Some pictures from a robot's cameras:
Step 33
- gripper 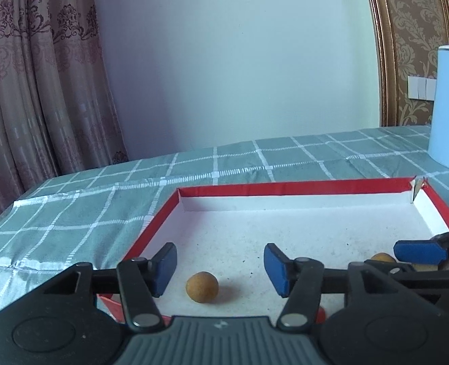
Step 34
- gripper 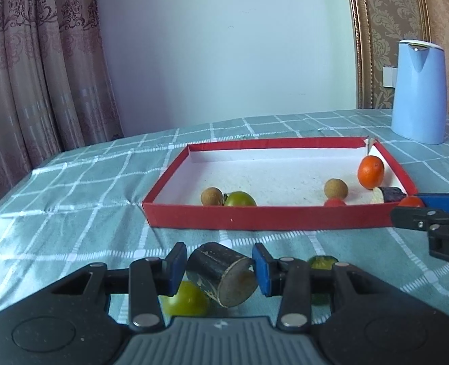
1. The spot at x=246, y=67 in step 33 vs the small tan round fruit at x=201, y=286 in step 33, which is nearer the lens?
I'd say the small tan round fruit at x=201, y=286 in step 33.
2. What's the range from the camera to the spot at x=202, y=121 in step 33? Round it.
Around 112 cm.
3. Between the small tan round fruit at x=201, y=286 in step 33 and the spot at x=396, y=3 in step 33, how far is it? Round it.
110 cm
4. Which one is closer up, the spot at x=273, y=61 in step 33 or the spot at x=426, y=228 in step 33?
I'd say the spot at x=426, y=228 in step 33.
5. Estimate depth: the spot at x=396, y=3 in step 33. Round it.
It's 60 cm away.
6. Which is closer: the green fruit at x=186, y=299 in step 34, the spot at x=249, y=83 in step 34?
The green fruit at x=186, y=299 in step 34 is the nearer one.
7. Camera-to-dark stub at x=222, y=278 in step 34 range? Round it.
Approximately 13 cm.
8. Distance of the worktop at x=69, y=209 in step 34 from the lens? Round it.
About 34 cm.
